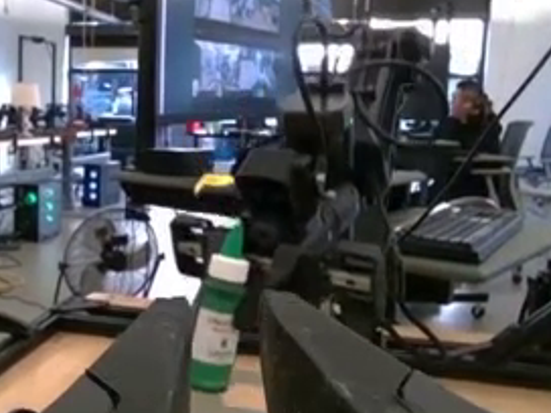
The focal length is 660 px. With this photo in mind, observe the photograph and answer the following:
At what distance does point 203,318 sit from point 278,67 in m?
1.273

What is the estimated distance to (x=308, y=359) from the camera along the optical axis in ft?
0.272

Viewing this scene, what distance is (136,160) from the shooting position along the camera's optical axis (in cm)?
133.6

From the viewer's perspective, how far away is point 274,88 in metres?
1.639

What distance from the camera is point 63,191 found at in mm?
4661

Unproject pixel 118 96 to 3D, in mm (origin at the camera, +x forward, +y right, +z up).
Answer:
(4840, -1191, 836)

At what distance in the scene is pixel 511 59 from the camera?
5.081 metres

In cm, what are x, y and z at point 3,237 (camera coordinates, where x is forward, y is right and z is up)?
(429.4, -187.7, -21.9)

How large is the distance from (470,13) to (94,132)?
9.519ft

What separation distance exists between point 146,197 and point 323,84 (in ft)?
2.615

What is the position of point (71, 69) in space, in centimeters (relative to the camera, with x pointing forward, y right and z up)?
(477.7, -154.0, 103.7)

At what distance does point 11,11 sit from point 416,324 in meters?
4.928

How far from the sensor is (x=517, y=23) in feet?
16.595

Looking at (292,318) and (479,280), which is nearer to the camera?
(292,318)

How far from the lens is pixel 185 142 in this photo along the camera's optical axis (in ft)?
4.415

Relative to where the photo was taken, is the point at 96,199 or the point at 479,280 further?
the point at 96,199

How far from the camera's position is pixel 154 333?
87 millimetres

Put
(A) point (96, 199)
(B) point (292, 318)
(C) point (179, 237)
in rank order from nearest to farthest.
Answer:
1. (B) point (292, 318)
2. (C) point (179, 237)
3. (A) point (96, 199)

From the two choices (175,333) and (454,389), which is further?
(454,389)

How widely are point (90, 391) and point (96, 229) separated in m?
3.417

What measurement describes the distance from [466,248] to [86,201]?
4.142 meters

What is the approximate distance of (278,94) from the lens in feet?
5.464

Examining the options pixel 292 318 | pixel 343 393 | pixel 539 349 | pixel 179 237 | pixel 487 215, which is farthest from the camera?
pixel 487 215
